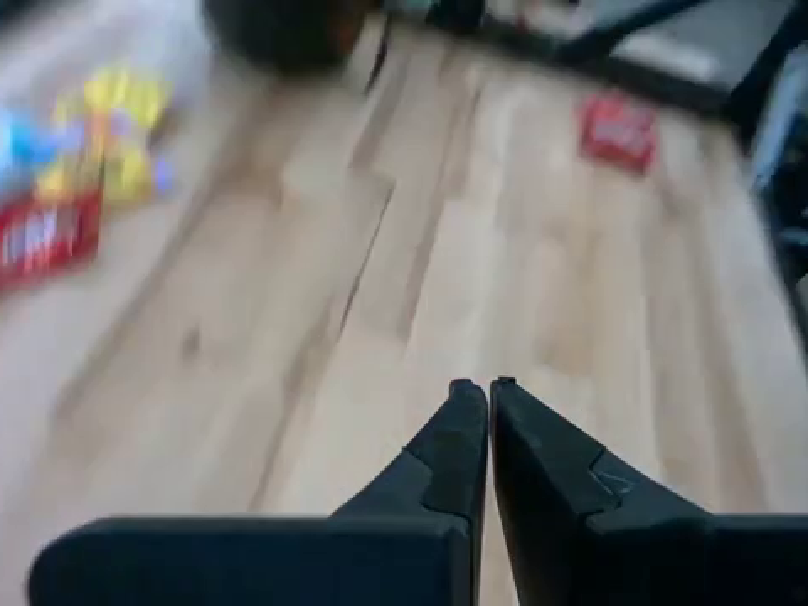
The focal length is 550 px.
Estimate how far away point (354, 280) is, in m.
0.388
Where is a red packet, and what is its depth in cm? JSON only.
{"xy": [620, 120], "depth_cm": 58.8}
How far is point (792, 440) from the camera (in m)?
0.390
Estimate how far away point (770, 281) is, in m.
0.497
